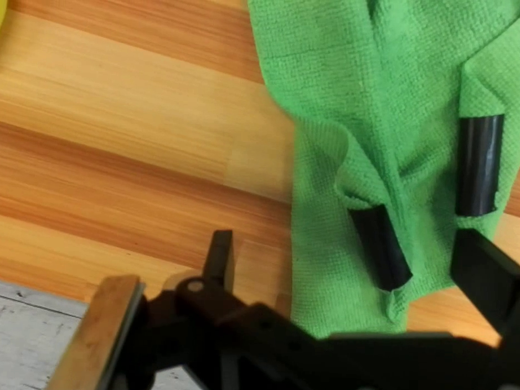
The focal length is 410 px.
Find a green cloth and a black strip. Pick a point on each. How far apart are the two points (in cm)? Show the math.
Green cloth: at (383, 67), depth ≈ 18.6 cm
Black strip: at (388, 266), depth ≈ 19.7 cm
Gap in the image plane ≈ 9.3 cm
Depth gap = 19.7 - 18.6 = 1.1 cm
Distance = sqrt(gap in the image plane^2 + depth gap^2) = sqrt(9.3^2 + 1.1^2) = 9.4 cm
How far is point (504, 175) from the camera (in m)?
0.199
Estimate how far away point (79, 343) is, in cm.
9.1
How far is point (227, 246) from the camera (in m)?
0.141
